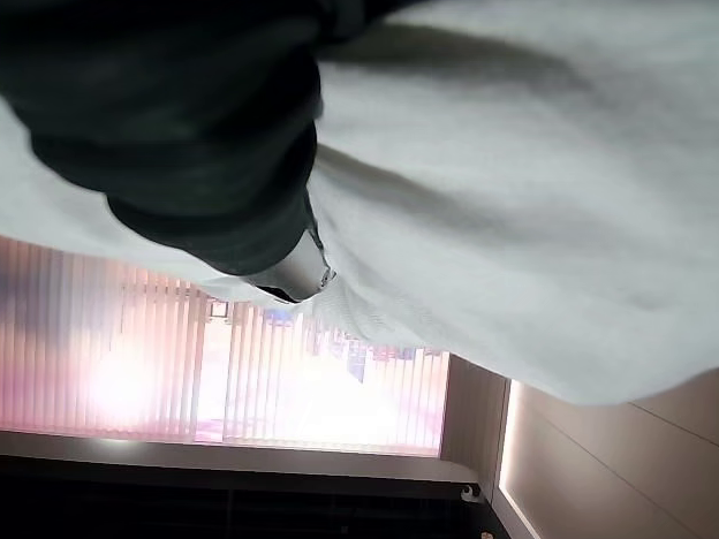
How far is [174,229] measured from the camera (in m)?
0.084

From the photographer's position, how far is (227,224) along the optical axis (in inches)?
3.34

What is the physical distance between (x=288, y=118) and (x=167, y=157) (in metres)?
0.025

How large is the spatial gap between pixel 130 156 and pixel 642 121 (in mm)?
103

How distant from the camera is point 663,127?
8.3cm

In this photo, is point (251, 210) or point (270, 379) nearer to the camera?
point (251, 210)

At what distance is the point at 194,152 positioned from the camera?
0.066 m

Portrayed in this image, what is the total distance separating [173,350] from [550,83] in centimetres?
196.9

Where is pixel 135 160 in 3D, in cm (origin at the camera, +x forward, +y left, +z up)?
(6.6, 4.1, 2.0)

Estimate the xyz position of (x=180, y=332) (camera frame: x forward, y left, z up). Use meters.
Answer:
(1.740, 0.882, -0.310)

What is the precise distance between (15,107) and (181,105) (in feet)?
0.097

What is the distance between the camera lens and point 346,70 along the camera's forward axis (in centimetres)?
8.5

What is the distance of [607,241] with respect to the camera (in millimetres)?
87

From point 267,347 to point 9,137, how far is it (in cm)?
178.1

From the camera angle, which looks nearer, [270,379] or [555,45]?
[555,45]

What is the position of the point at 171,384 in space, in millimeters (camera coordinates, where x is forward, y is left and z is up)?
(1755, 941, -574)

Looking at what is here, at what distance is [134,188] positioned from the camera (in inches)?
2.83

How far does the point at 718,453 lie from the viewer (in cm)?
103.5

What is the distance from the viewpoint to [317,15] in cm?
7.7

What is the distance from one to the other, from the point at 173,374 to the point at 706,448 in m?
2.049
